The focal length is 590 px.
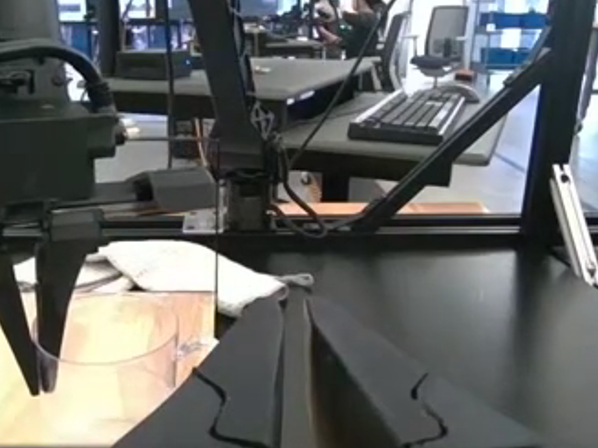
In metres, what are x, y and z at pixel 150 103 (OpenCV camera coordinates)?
(-0.286, -0.233, 1.118)

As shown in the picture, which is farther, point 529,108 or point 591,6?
point 529,108

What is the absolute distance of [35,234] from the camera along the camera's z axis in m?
0.28

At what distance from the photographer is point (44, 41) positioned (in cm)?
25.2

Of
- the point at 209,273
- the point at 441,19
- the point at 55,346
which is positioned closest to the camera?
the point at 55,346

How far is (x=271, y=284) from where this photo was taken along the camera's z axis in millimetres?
610

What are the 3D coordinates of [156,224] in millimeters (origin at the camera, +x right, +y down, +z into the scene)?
(-190, 0, 770)

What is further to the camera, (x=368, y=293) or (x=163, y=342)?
(x=368, y=293)

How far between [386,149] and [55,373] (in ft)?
2.49

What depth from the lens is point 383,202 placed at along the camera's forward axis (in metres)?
0.74

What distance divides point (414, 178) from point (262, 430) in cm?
69.3

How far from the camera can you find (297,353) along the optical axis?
50.7 centimetres

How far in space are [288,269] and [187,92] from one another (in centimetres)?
53.4

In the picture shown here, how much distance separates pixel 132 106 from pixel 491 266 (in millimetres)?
756

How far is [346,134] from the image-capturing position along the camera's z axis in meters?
1.04

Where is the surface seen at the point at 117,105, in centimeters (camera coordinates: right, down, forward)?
(-36.3, -23.8, 115.4)

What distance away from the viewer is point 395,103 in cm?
118.7

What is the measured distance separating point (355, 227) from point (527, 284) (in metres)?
0.21

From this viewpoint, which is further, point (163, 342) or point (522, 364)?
point (522, 364)

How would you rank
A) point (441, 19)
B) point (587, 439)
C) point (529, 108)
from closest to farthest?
point (587, 439), point (529, 108), point (441, 19)

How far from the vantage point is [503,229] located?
0.78 metres

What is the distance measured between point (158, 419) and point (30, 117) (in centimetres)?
18.8

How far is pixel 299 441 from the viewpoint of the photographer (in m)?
0.40
